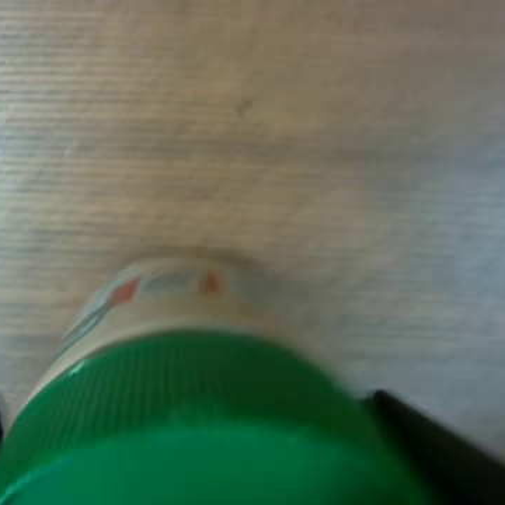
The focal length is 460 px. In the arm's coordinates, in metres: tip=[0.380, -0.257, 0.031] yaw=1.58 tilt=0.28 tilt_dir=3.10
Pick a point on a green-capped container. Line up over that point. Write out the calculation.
Green-capped container: pixel (180, 413)
Where the gripper would land: (181, 345)
Error right in the image ~ 0.000 m
Error up in the image ~ 0.022 m (measured in the arm's xy plane; from this camera angle, the point appears below the landing spot)
Image right, in the arm's axes = (cos(yaw), sin(yaw)) = (cos(1.58), sin(1.58)) = (-0.009, 1.000)
Image up, in the arm's axes = (-sin(yaw), cos(yaw)) = (-1.000, -0.009)
Move = error right * image right + error up * image up = 0.000 * (-0.009, 1.000) + 0.022 * (-1.000, -0.009) = (-0.022, 0.000) m
Goal = tip + move = (0.380, -0.257) + (-0.022, 0.000) = (0.358, -0.257) m
Distance to move = sqrt((-0.022)**2 + 0.000**2) = 0.022 m
Lined up before moving (within 0.02 m)? 0.022 >= 0.02, so no
